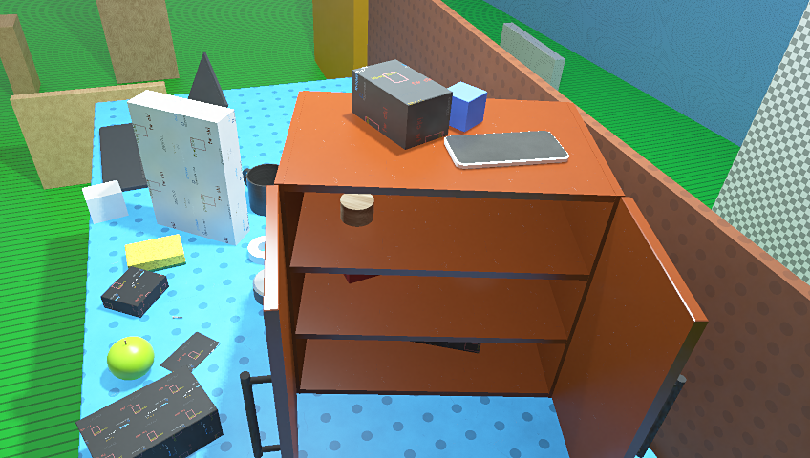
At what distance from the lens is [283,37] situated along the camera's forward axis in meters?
4.163

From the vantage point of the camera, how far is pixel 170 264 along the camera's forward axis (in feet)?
3.760

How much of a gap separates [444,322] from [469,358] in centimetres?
14.9

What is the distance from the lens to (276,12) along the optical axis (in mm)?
4561

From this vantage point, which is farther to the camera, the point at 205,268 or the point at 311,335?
the point at 205,268

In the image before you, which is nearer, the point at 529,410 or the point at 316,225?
the point at 316,225

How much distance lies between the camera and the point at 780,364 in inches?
26.53

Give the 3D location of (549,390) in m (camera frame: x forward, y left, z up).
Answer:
(0.955, -0.234, -0.262)

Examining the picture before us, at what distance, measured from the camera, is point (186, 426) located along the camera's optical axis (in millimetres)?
813

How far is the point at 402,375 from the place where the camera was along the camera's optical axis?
38.13 inches

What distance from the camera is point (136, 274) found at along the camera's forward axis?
3.577ft

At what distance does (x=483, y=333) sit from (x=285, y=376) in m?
0.369

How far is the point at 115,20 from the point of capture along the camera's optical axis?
127.27 inches

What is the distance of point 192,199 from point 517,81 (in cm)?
67.1

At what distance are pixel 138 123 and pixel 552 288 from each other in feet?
2.649

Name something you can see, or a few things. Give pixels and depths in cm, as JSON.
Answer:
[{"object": "block", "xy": [105, 201], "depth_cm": 123.0}]

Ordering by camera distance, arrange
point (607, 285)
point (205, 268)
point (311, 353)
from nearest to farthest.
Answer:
point (607, 285) → point (311, 353) → point (205, 268)

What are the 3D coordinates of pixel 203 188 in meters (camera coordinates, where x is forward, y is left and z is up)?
(1.146, 0.390, 0.079)
